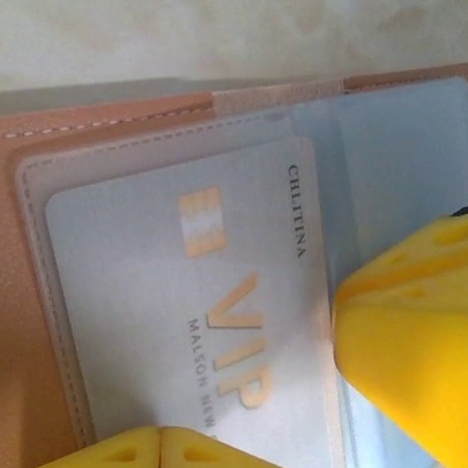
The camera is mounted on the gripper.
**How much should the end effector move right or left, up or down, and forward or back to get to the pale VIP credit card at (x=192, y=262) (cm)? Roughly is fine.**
right by 1 cm; up by 3 cm; forward by 2 cm

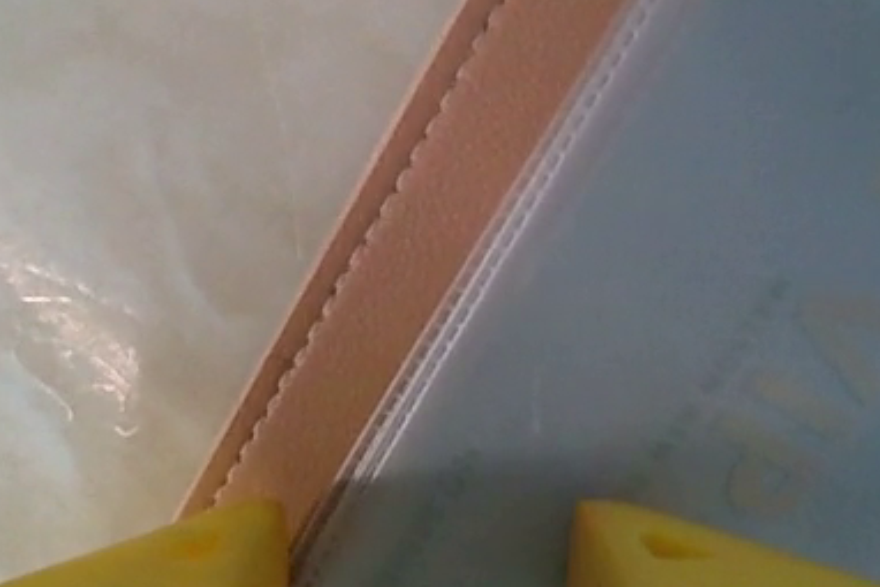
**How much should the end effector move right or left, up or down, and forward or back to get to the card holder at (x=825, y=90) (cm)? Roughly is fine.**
right by 4 cm; up by 5 cm; forward by 1 cm

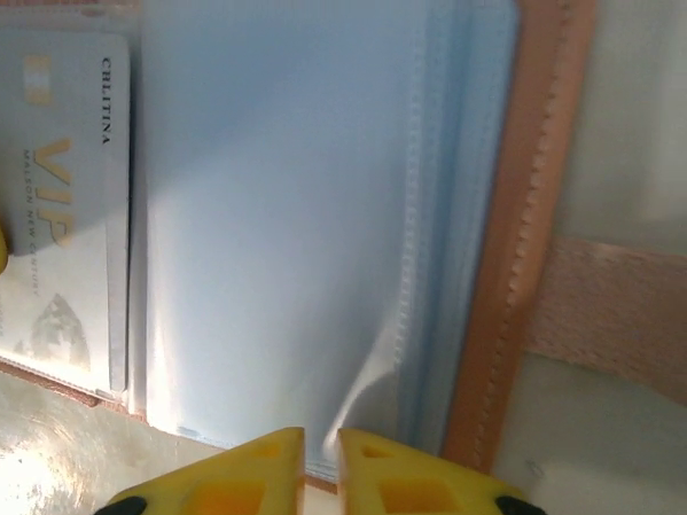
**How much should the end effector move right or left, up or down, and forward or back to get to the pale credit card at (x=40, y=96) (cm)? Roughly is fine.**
left by 7 cm; up by 7 cm; forward by 5 cm

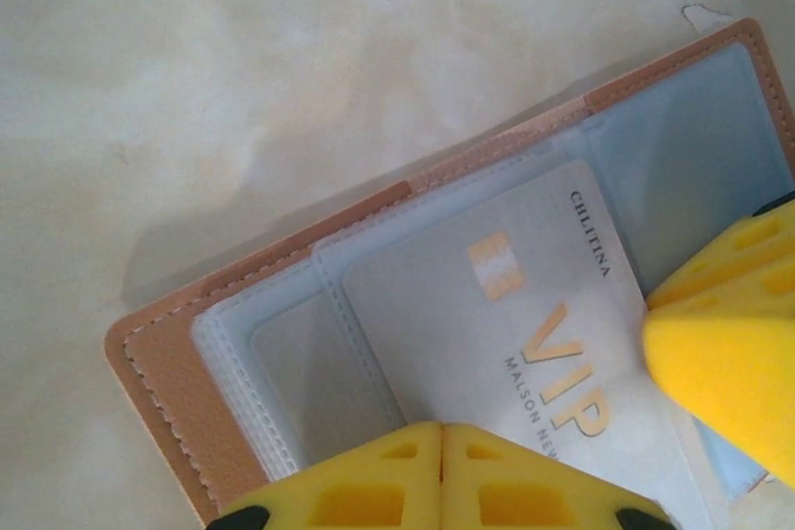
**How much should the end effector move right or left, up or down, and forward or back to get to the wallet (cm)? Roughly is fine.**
right by 1 cm; up by 2 cm; forward by 2 cm

